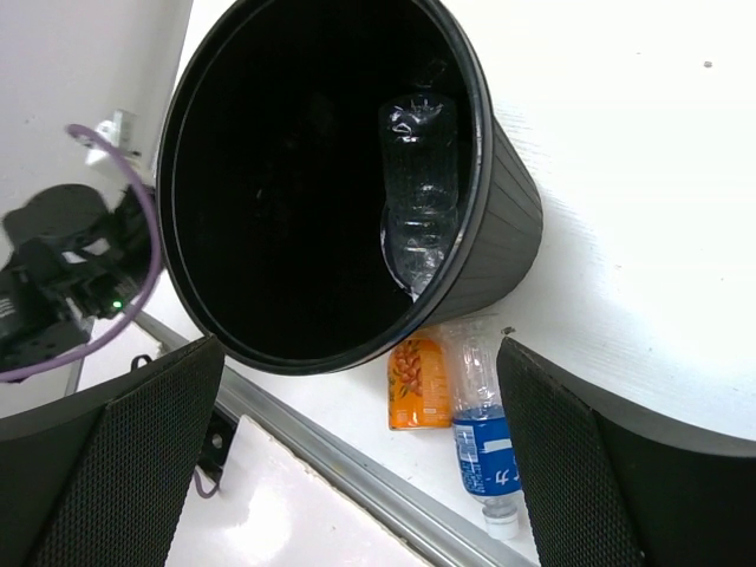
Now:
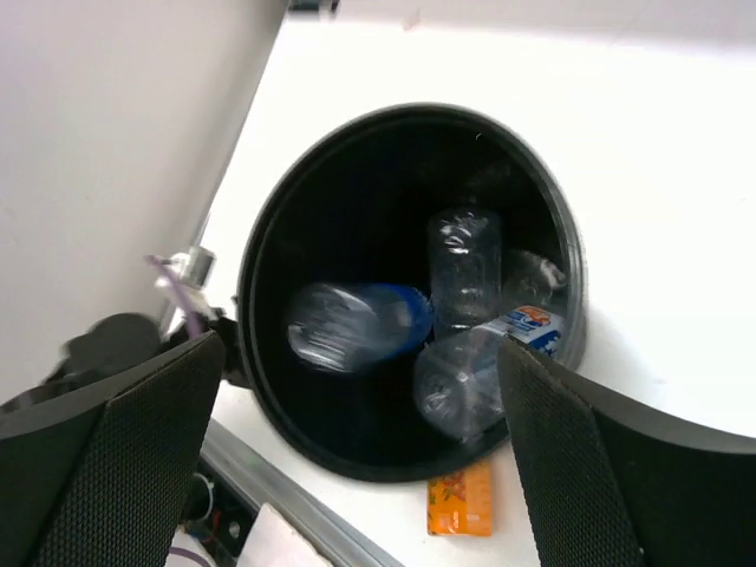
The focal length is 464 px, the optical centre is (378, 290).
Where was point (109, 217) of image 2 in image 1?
[57, 137]
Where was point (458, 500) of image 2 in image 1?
[416, 396]
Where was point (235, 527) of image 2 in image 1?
[218, 439]
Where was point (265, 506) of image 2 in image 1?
[243, 417]
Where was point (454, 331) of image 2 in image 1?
[406, 228]
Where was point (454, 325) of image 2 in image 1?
[406, 222]
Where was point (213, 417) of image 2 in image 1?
[189, 337]
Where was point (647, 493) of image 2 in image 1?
on the gripper
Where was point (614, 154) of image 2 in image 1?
[581, 26]
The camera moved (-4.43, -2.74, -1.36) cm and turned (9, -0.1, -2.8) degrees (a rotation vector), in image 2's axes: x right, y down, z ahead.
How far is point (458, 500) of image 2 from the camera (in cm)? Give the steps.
In image 1: (416, 396)
Lens distortion: small
Without the rotation = (416, 396) rotated by (-9, 0.1, 2.8) degrees = (411, 478)
Parallax in x = 411 - 458 = -47 px
Pixels from centre = 411 - 378 = 33 px
Depth = (focal length × move right - pixels from centre × move ahead) / parallax = (464 × (-4.43) - 33 × (-1.36)) / (-47) = (-2055.52 - (-44.88)) / (-47) = -2010.64 / (-47) = 42.8 cm
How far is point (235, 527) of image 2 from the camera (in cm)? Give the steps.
In image 1: (218, 439)
Lens distortion: small
Without the rotation = (218, 439) rotated by (-9, 0.1, 2.8) degrees = (199, 515)
Parallax in x = 199 - 235 = -36 px
Pixels from centre = 199 - 378 = -179 px
Depth = (focal length × move right - pixels from centre × move ahead) / parallax = (464 × (-4.43) - (-179) × (-1.36)) / (-36) = (-2055.52 - 243.44) / (-36) = -2298.96 / (-36) = 63.9 cm
